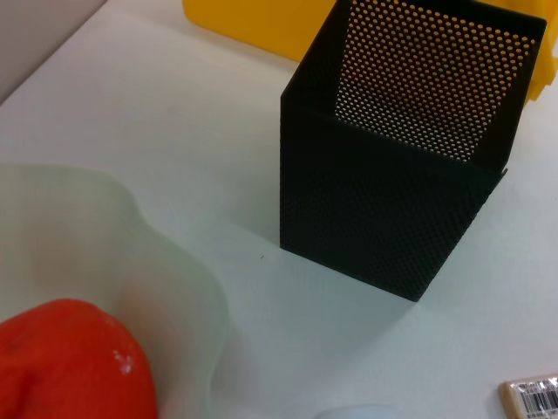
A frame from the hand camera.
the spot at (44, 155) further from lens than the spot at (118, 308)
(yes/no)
Yes

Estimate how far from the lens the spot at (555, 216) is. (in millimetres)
The camera is 273 millimeters from the spot at (555, 216).

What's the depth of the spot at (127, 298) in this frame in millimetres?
I'd say 225 millimeters.

